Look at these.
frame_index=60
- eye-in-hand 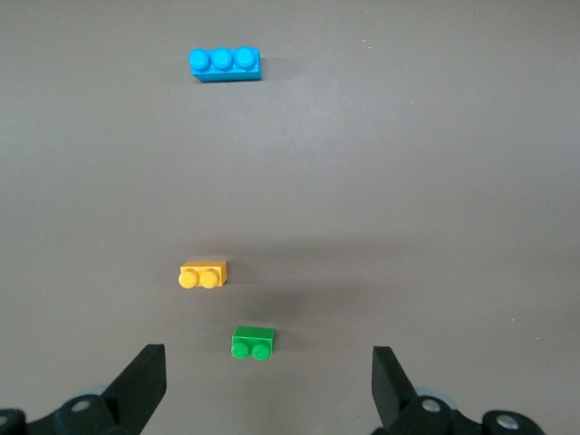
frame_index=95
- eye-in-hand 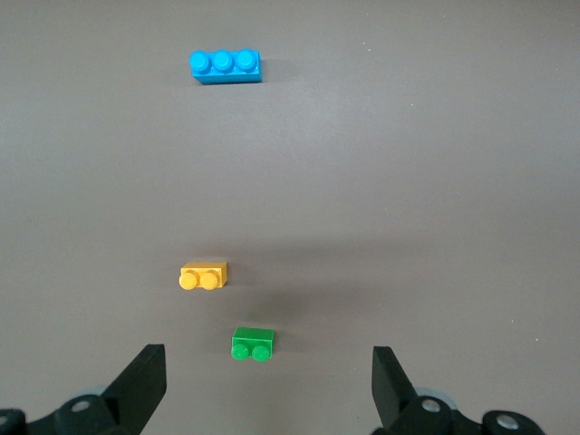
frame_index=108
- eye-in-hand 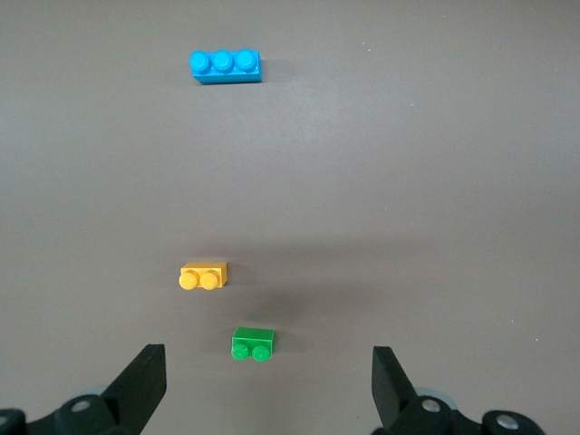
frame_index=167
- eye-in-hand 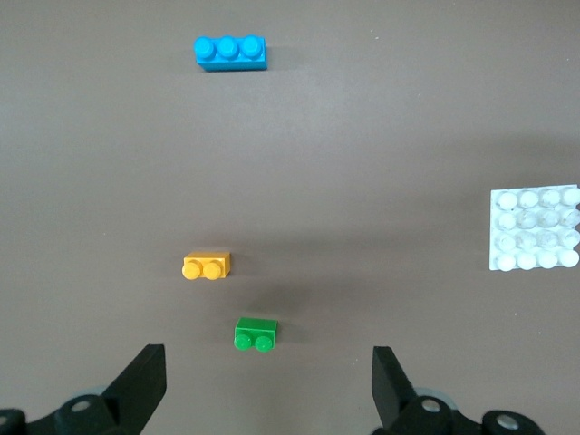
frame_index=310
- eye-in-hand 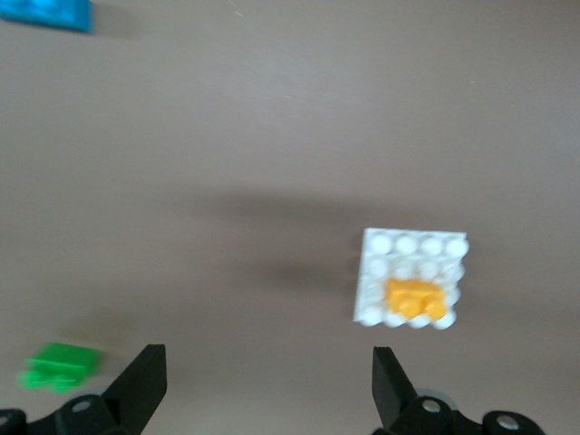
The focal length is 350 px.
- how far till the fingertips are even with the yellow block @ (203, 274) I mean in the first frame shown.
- 13.7 inches
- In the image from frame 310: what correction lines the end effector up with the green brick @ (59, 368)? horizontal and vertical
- left: 11.0 inches, then down: 5.6 inches
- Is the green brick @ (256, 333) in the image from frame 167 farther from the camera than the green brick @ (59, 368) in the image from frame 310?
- yes
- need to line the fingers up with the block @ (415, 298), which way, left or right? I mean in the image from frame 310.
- right
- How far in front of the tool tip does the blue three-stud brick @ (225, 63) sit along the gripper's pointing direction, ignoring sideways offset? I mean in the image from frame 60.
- 13.0 inches
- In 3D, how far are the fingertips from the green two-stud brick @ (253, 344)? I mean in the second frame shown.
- 15.6 inches
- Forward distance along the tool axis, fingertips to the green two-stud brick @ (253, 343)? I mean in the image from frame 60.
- 14.2 inches
